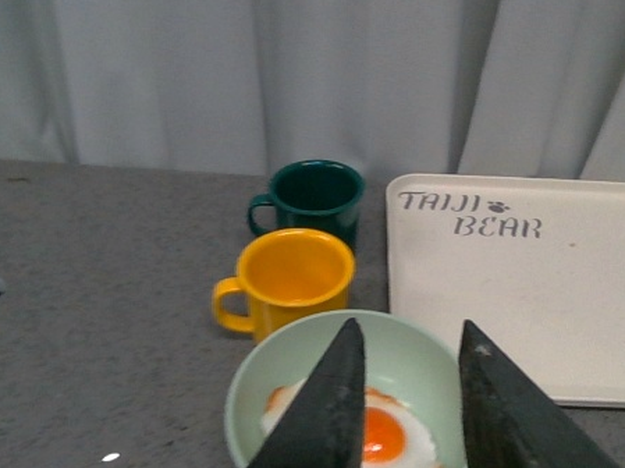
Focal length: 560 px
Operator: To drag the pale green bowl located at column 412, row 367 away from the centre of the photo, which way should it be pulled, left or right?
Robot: right
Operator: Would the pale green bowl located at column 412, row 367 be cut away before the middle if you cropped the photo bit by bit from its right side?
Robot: yes
